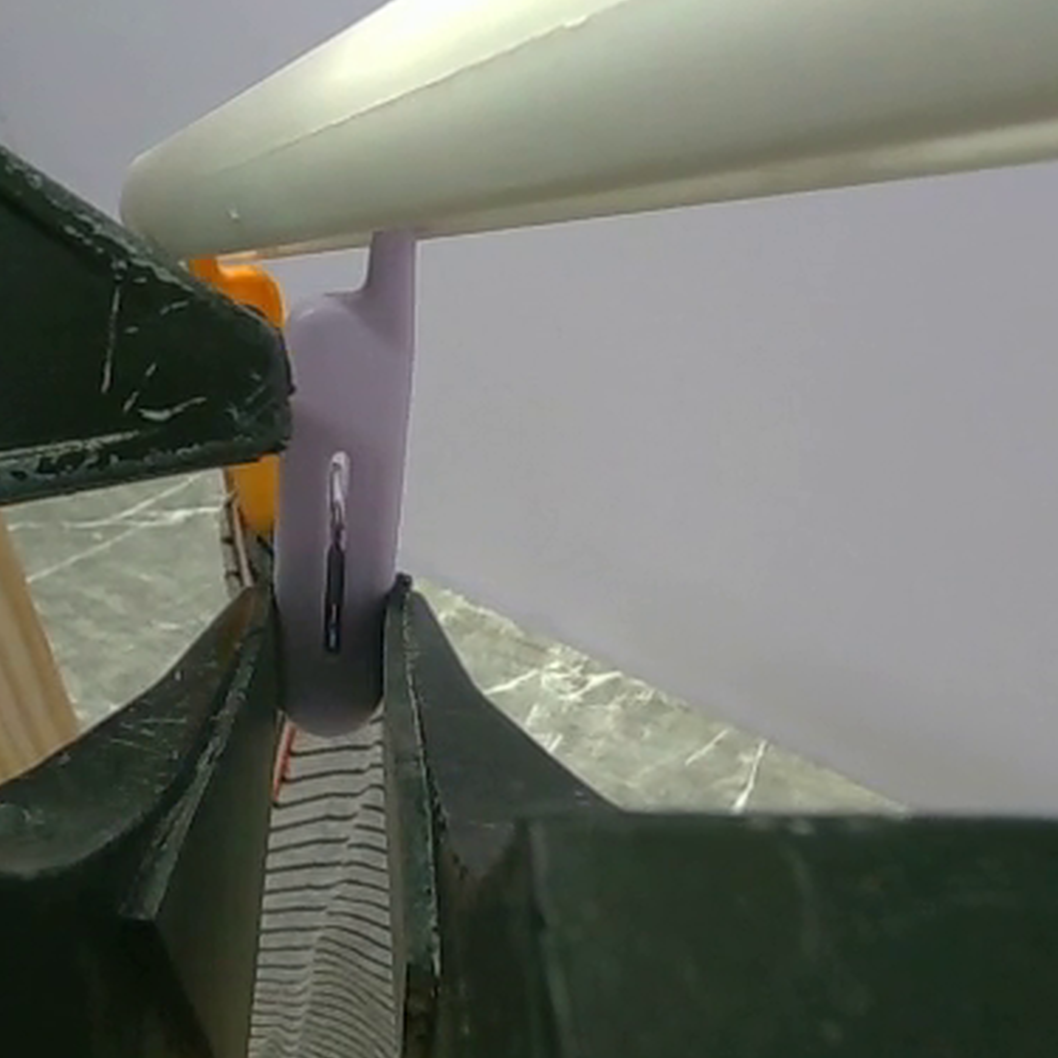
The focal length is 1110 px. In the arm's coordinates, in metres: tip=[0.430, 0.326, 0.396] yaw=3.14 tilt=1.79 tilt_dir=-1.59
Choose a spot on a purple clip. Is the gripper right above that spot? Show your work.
Purple clip: at (351, 342)
Where the gripper would land: (328, 617)
Error right in the picture ≈ 0.007 m
Error up in the picture ≈ 0.001 m
Picture right, in the arm's axes = (cos(yaw), sin(yaw)) = (cos(3.14), sin(3.14)) = (-1.000, 0.002)
Picture up, in the arm's axes = (-sin(yaw), cos(yaw)) = (-0.002, -1.000)
Move = error right * picture right + error up * picture up = 0.007 * (-1.000, 0.002) + 0.001 * (-0.002, -1.000) = (-0.007, -0.001) m
New position = tip + move = (0.430, 0.326) + (-0.007, -0.001) = (0.423, 0.325) m
Distance to move = sqrt((-0.007)^2 + (-0.001)^2) = 0.007 m
Lined up (within 0.02 m)? 0.007 < 0.02, so yes
